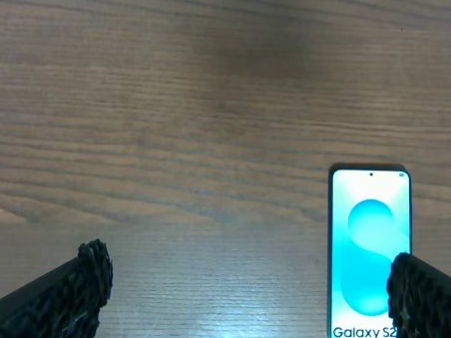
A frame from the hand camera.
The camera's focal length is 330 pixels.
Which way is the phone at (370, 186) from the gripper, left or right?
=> Easy: right.
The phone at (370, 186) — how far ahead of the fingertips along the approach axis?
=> Approx. 18.0 centimeters.
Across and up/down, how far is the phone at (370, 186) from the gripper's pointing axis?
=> Go 10.9 centimeters to the right and 7.8 centimeters down.
